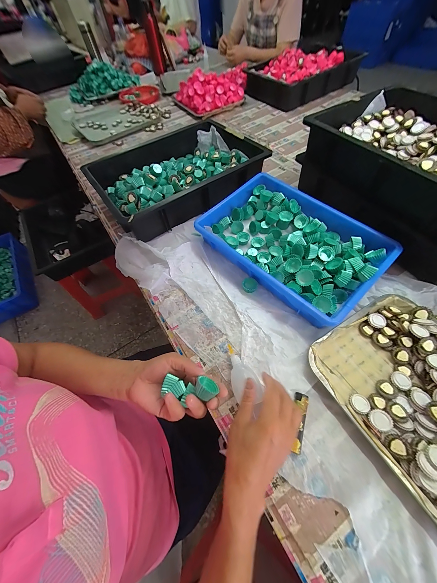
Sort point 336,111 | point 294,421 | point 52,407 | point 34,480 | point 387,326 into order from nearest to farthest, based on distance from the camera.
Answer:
point 34,480, point 52,407, point 294,421, point 387,326, point 336,111

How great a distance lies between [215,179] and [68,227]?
0.820 metres

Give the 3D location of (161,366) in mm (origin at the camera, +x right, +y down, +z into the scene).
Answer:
(-85, 111, 304)

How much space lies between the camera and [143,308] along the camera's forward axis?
1.261 meters

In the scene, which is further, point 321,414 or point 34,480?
point 321,414

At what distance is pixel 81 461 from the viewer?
0.728ft

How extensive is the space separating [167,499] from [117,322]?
1033 millimetres

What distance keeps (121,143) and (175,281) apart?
80.6 cm

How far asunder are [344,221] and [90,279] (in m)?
1.475

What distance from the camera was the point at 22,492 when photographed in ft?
0.540

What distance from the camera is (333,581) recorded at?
237mm

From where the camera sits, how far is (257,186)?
53.6 cm

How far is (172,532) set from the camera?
0.334m

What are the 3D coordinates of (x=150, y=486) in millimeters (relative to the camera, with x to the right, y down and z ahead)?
(-109, 312, 327)

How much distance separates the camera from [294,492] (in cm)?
27.8

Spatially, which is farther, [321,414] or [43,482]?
[321,414]

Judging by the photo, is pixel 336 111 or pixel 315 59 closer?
pixel 336 111

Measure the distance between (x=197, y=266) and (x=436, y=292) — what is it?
479mm

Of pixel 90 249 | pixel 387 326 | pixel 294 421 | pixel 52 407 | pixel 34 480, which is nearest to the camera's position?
pixel 34 480

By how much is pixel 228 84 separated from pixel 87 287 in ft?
4.425

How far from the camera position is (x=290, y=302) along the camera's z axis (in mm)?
394

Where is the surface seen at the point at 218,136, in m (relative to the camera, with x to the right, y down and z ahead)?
(-0.002, -0.513, 0.685)

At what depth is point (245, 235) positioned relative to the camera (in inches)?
20.07
